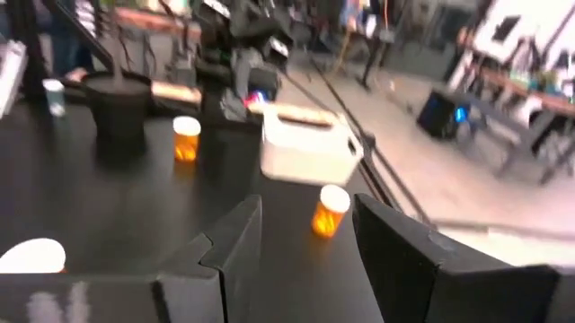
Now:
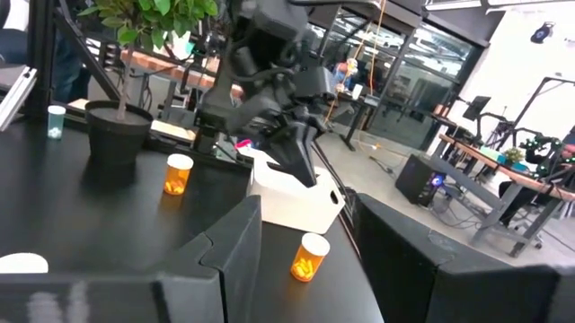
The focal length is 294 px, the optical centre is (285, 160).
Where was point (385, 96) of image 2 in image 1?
[402, 28]
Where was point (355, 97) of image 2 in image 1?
[369, 33]
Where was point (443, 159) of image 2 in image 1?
[467, 91]
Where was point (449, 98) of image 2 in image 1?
[473, 22]
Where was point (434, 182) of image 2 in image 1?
[457, 117]
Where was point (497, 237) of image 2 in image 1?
[525, 168]
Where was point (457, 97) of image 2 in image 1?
[483, 20]
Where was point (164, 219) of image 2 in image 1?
[179, 188]
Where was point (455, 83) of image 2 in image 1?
[480, 4]
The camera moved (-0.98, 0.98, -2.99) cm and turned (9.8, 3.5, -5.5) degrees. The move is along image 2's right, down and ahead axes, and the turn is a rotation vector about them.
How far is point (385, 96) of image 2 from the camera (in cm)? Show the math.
In image 1: (402, 28)
Lens distortion: small
Corrected for the turn = (402, 28) rotated by (-9.8, -3.5, 5.5) degrees = (385, 97)
Disparity in y = 97 - 96 = 1 px, too small to triangulate
Estimated depth ≈ 524.1 cm
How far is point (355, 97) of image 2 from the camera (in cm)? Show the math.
In image 1: (369, 33)
Lens distortion: small
Corrected for the turn = (369, 33) rotated by (-9.8, -3.5, 5.5) degrees = (355, 98)
Disparity in y = 98 - 97 = 1 px, too small to triangulate
Estimated depth ≈ 457.8 cm
